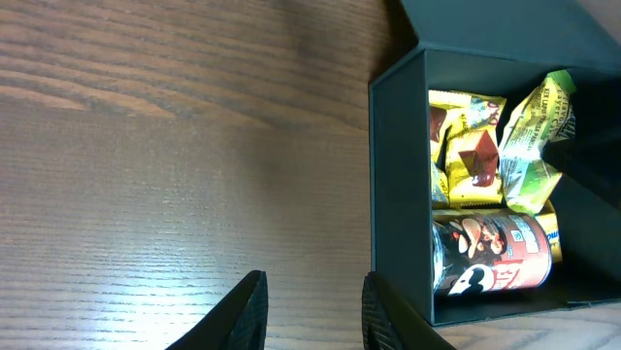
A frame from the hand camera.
[INFO] axial distance tip to the box at pixel (495, 43) (m): 0.173
[INFO] the snack can at pixel (492, 253) from gripper fingertips (m): 0.177
[INFO] the yellow packet at pixel (475, 190) offset left or right of the fingertips (m): 0.133 right
[INFO] the box at pixel (495, 43) lateral offset from jaws (m): 0.131 right
[INFO] Image up/down needed from the tool axis for the dark lid: up
